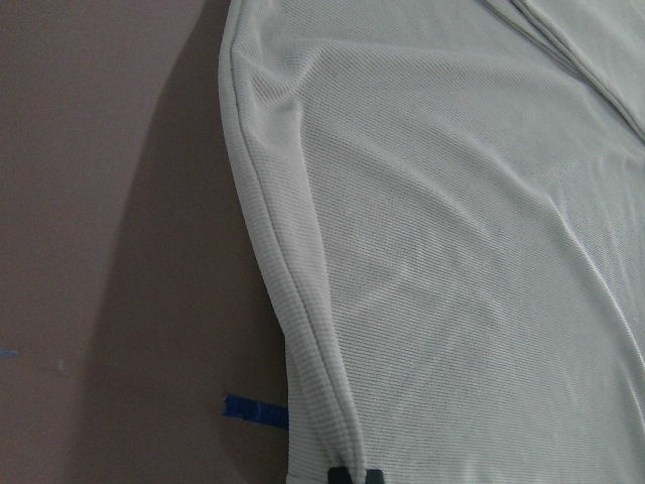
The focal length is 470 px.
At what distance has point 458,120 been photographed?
1.051ft

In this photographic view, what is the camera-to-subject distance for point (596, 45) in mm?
426

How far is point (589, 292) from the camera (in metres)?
0.39

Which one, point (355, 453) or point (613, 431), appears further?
point (613, 431)

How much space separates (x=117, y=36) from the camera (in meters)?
0.21

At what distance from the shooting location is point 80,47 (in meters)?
0.21

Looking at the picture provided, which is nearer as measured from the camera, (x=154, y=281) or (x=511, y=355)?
(x=154, y=281)

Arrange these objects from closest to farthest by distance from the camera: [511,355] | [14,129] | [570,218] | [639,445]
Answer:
[14,129], [511,355], [570,218], [639,445]

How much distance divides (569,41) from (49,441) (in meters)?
0.46

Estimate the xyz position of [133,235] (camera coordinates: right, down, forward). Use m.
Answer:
(-0.085, -0.004, 0.210)

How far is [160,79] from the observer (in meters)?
0.22

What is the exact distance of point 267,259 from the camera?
197mm

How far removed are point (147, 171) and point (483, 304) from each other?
23.0 cm

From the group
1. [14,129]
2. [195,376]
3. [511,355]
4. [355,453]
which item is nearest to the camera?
[355,453]

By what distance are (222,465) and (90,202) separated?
0.442ft

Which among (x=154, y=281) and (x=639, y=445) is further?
(x=639, y=445)

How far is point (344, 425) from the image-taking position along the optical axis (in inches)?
6.70

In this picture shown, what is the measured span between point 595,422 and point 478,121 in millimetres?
261

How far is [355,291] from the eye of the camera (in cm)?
26.7

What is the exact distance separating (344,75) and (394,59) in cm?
4.1

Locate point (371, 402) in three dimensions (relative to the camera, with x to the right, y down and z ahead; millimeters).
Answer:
(28, 90, 267)

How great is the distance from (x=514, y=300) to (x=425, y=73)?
17.2 centimetres

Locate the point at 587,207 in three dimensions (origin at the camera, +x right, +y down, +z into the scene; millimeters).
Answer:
(223, -32, 396)
